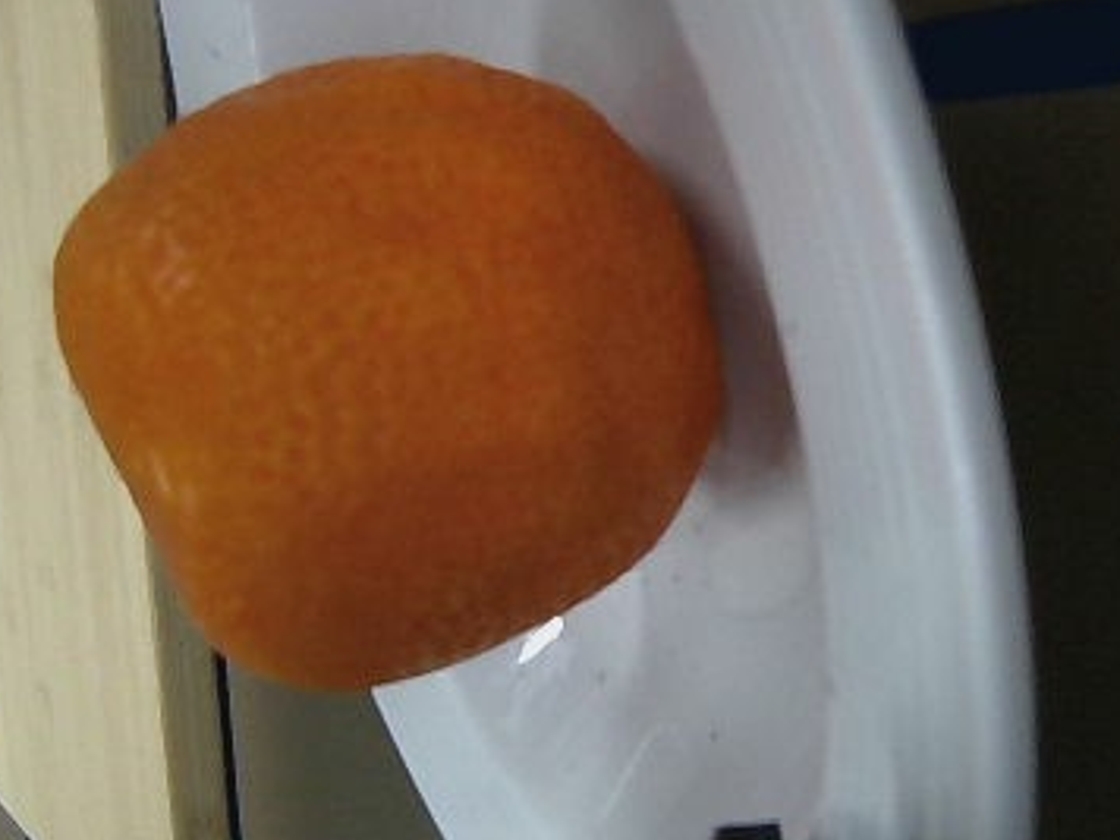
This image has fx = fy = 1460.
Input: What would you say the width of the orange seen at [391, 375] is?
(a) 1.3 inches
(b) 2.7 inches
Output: b
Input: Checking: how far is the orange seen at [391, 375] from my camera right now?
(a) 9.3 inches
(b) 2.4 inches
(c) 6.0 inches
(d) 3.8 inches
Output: c
